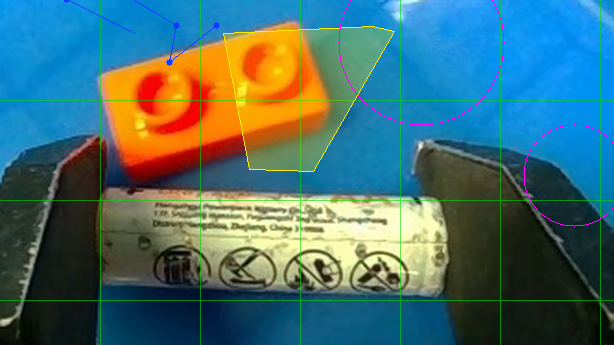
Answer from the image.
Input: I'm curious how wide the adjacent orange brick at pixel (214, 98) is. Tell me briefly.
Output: I'd say 0.7 inches.
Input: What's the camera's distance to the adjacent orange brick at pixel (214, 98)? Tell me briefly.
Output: Looks like 4.2 inches.
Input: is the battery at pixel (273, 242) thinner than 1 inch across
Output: Yes.
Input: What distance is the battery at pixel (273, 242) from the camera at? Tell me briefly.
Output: 4.1 inches.
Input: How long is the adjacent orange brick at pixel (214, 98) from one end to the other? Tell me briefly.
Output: Roughly 1.3 inches at its longest.
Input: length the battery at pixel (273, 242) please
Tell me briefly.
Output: Probably 2.0 inches.
